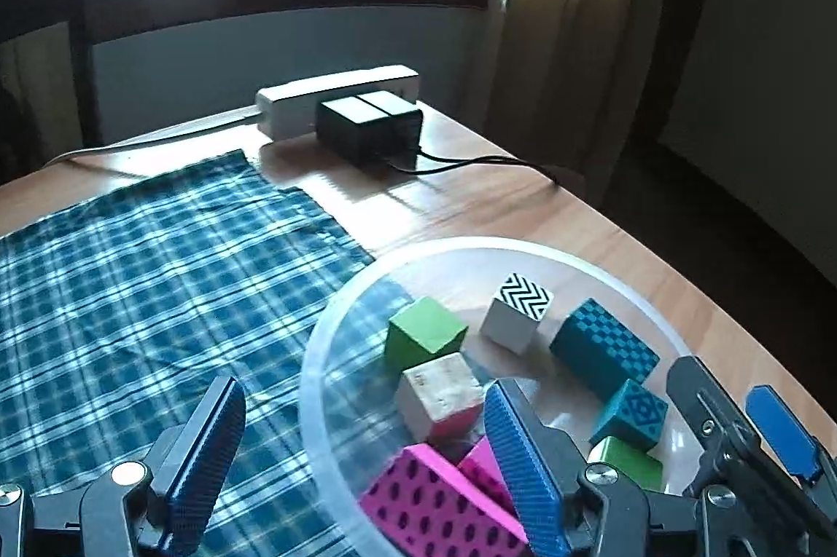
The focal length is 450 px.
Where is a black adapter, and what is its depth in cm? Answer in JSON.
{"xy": [367, 128], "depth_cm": 36.9}
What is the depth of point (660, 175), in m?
2.08
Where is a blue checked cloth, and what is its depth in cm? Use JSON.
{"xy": [47, 355], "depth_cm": 21.0}
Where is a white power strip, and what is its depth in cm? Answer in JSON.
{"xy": [286, 105], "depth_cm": 38.1}
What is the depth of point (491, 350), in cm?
24.8
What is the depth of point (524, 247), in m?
0.27
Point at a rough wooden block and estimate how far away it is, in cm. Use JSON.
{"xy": [440, 394], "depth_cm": 19.0}
